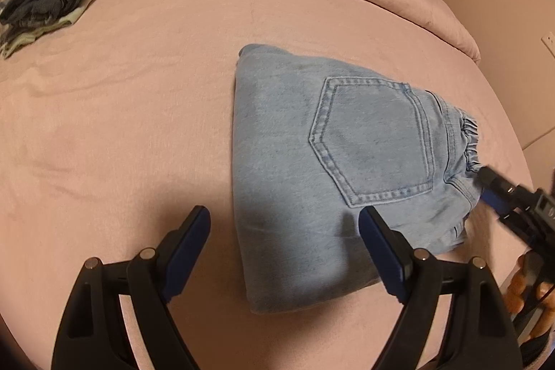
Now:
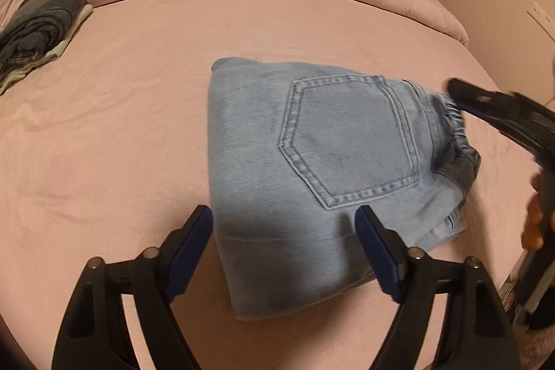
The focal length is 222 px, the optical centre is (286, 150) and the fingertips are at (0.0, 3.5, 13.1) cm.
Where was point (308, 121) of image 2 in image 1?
[339, 118]
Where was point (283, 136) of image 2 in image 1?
[314, 130]
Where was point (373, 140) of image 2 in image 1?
[397, 144]
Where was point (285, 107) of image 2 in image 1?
[317, 101]
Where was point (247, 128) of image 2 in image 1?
[279, 118]
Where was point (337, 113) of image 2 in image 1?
[366, 114]
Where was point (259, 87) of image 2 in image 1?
[293, 78]
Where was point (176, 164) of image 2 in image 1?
[193, 146]
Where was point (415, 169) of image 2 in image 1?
[431, 177]
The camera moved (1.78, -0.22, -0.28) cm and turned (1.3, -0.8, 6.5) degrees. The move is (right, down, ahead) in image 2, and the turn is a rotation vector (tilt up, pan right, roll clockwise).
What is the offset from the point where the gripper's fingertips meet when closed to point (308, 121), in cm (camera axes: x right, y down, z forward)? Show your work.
Same point in image 1: (339, 118)
Lens distortion: small
Without the rotation = (339, 118) rotated by (-1.3, 0.8, -6.5) degrees = (338, 117)
Shift in x = 338 - 308 = 30 px
Pixels from centre = 338 - 286 = 52 px
Depth = (focal length * move right - pixels from centre * move ahead) / shift = (222 * 1.78 - 52 * (-0.28)) / 30 = (395.16 - (-14.56)) / 30 = 409.72 / 30 = 13.7 cm
Right of the camera = (x - centre x) * depth / focal length = (308 - 286) * 13.7 / 222 = 1.4 cm
Down from the camera = (y - centre y) * depth / focal length = (121 - 150) * 13.7 / 222 = -1.8 cm
From the fingertips = (right, down, depth) - fingertips = (1.4, -1.8, 13.7) - (0.0, 3.5, 13.1) = (1.4, -5.3, 0.6) cm
Between the fingers? no
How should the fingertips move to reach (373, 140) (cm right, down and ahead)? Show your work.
Same point in image 1: (397, 144)
Lens distortion: too large to triangulate
Depth ~ 14.4 cm
Right of the camera ~ 6.0 cm
Down from the camera ~ -0.7 cm
From the fingertips = (right, down, depth) - fingertips = (6.0, -0.7, 14.4) - (0.0, 3.5, 13.1) = (6.0, -4.2, 1.3) cm
Between the fingers? no
